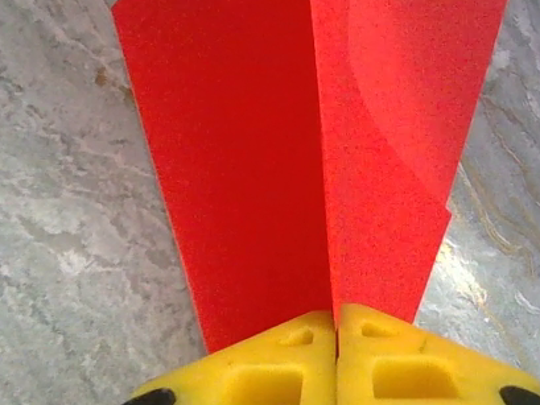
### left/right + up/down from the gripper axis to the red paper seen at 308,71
The gripper should go 7 millimeters left and 31 millimeters up.

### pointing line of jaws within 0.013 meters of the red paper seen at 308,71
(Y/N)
N

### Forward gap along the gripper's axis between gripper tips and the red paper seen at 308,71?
57 millimeters in the pointing direction.

